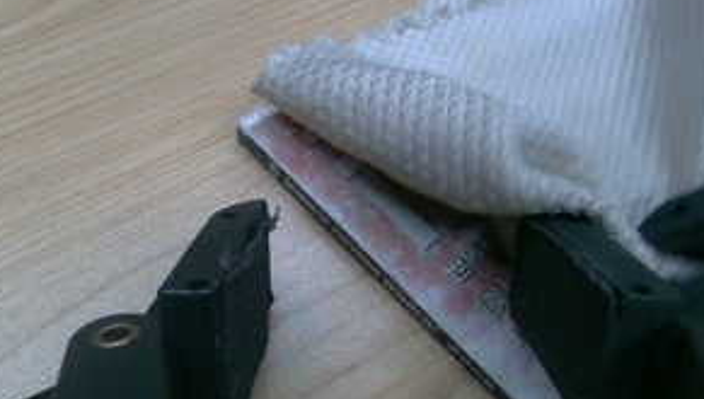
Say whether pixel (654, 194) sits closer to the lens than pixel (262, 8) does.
Yes.
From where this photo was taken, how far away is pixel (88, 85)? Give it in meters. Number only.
0.132
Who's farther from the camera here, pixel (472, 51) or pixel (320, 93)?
pixel (472, 51)
